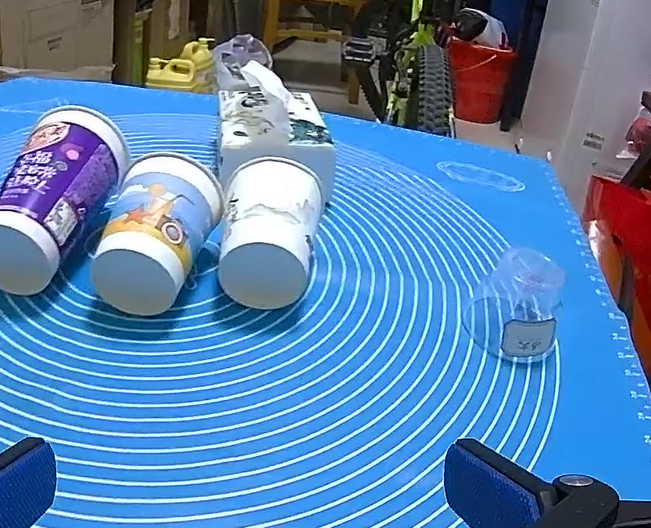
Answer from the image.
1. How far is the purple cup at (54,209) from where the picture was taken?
33.4 cm
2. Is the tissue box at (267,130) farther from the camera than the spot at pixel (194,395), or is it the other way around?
the tissue box at (267,130)
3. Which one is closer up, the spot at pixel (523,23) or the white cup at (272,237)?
the white cup at (272,237)
